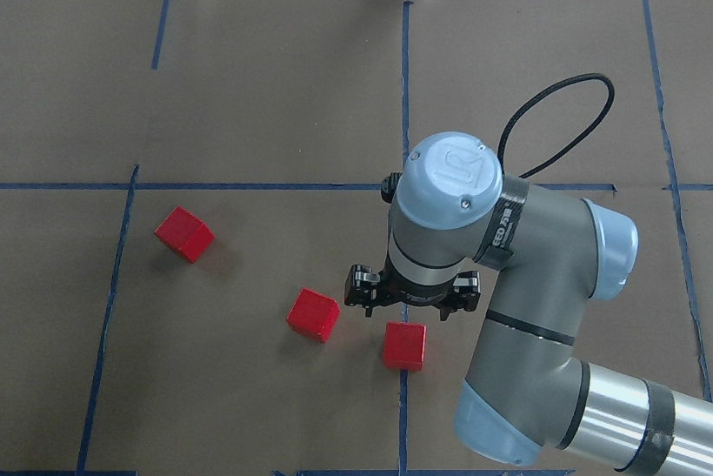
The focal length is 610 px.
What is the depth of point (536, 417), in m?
0.47
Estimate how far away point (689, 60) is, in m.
0.98
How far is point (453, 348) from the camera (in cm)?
81.4
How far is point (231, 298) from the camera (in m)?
0.83
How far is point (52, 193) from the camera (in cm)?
89.4
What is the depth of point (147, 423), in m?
0.77
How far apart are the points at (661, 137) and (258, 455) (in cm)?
73.7
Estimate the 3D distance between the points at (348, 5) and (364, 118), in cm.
22.6
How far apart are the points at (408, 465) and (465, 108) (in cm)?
53.4
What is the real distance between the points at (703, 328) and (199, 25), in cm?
89.6
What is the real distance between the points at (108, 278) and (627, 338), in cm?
71.7
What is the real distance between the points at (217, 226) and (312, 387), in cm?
27.3
